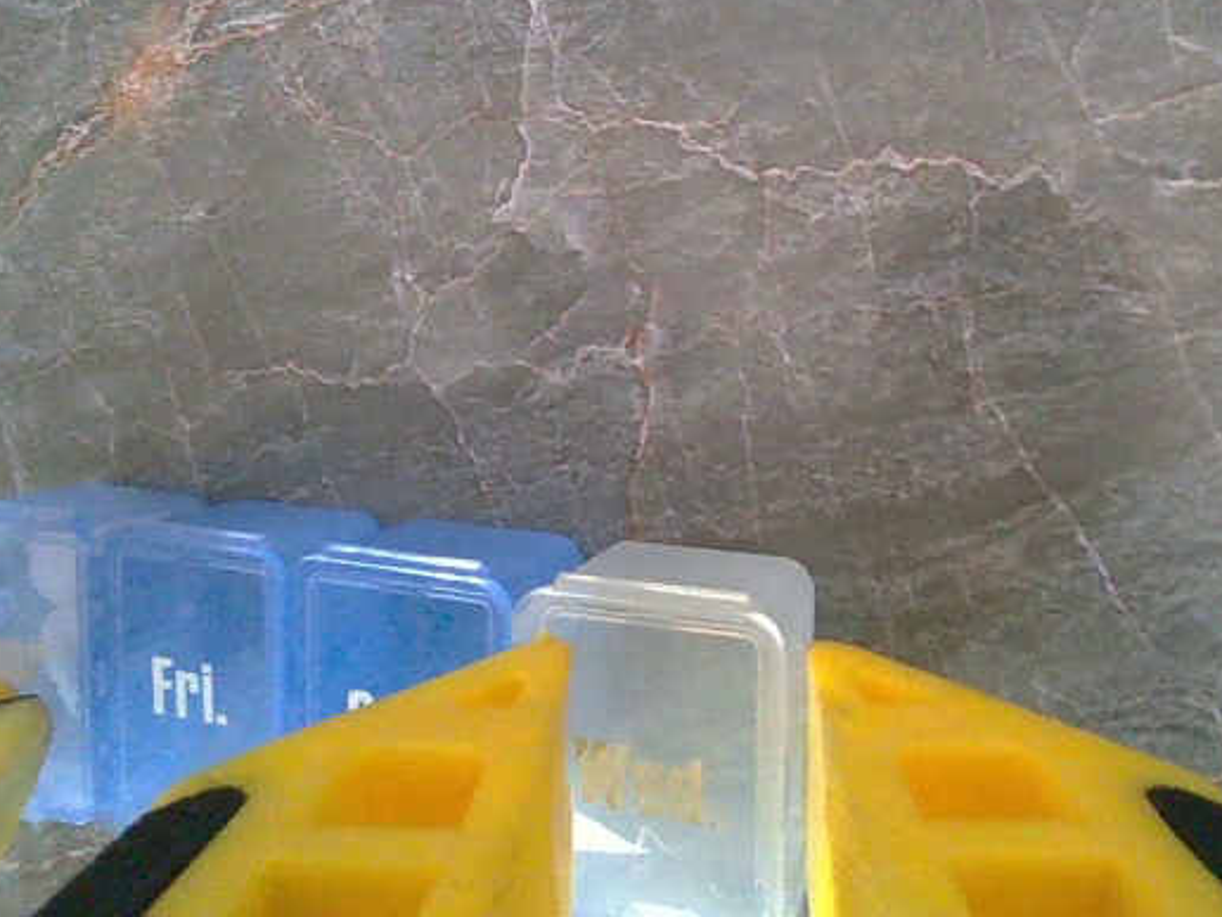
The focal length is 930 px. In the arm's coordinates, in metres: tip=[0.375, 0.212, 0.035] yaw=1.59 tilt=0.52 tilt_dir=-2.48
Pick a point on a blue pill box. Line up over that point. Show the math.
Blue pill box: at (10, 579)
Spot straight below the gripper: (695, 688)
Gap right in the image ≈ -0.090 m
Gap up in the image ≈ 0.004 m
Image right, in the arm's axes = (cos(yaw), sin(yaw)) = (cos(1.59), sin(1.59)) = (-0.019, 1.000)
Image up, in the arm's axes = (-sin(yaw), cos(yaw)) = (-1.000, -0.019)
Move = gap right × image right + gap up × image up = -0.090 × (-0.019, 1.000) + 0.004 × (-1.000, -0.019) = (-0.002, -0.090) m
New position = tip + move = (0.375, 0.212) + (-0.002, -0.090) = (0.373, 0.122) m
Length of the move = √((-0.002)² + (-0.090)²) = 0.090 m
Lined up before the move (within 0.02 m)? 0.090 ≥ 0.02, so no
